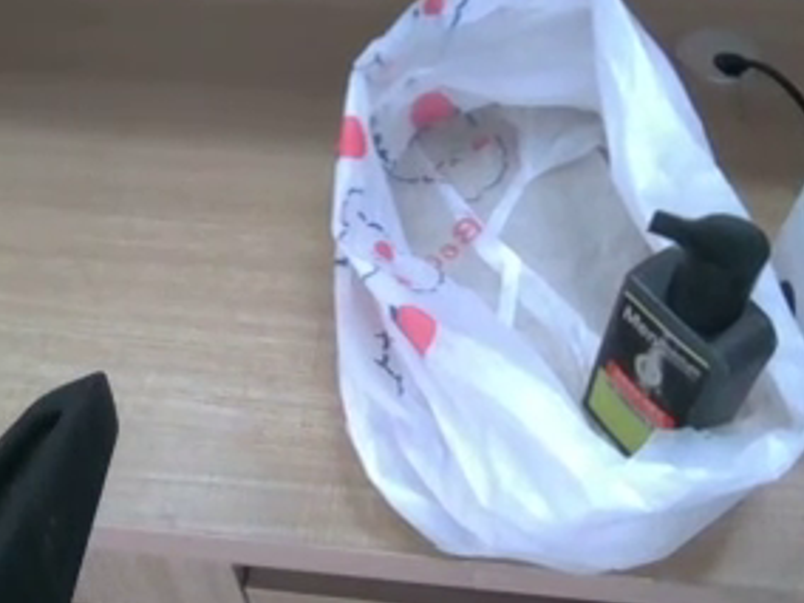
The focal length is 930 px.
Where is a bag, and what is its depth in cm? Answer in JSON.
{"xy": [519, 125], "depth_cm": 56.0}
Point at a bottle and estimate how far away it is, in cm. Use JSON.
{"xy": [689, 335], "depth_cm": 37.4}
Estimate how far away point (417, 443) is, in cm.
39.8
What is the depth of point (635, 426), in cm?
42.7
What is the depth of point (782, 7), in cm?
65.6
